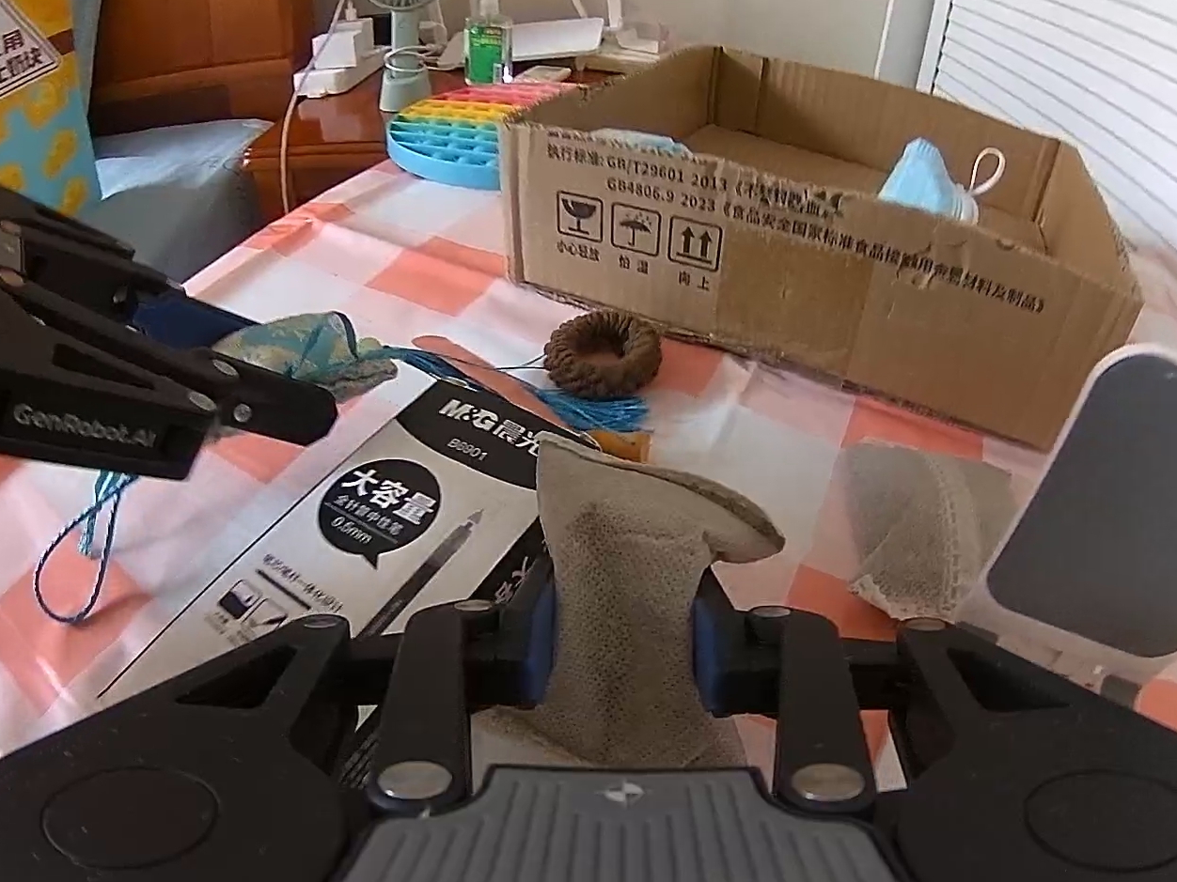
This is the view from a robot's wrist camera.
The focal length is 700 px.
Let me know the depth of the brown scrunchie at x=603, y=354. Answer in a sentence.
I'd say 26.6 cm.
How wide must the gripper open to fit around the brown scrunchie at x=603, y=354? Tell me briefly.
4.3 cm, roughly.
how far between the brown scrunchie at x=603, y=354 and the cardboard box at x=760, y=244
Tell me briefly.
Estimated: 7.2 cm.
